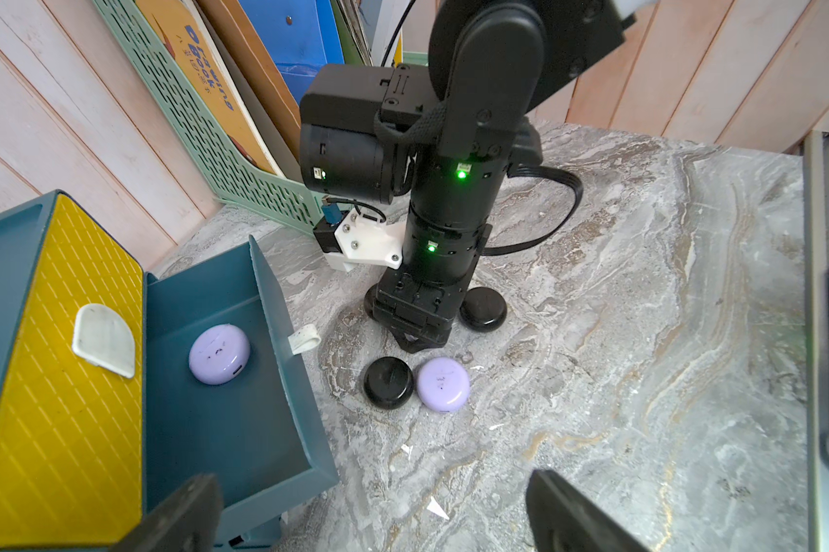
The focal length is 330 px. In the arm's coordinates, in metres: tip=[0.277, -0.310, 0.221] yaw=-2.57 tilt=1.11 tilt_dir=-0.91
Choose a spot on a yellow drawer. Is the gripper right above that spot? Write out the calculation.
Yellow drawer: at (65, 379)
Where the gripper would land: (422, 528)
Gap right in the image ~ -0.144 m
Gap up in the image ~ 0.045 m
Image right, in the arm's axes = (cos(yaw), sin(yaw)) = (cos(-2.57), sin(-2.57)) = (-0.841, -0.541)
Image up, in the arm's axes = (-sin(yaw), cos(yaw)) = (0.541, -0.841)
Move = gap right * image right + gap up * image up = -0.144 * (-0.841, -0.541) + 0.045 * (0.541, -0.841) = (0.145, 0.040) m
New position = tip + move = (0.277, -0.310) + (0.145, 0.040) = (0.422, -0.270) m
Distance to move = sqrt(0.145**2 + 0.040**2) = 0.150 m
Lined up (within 0.02 m)? 0.150 >= 0.02, so no
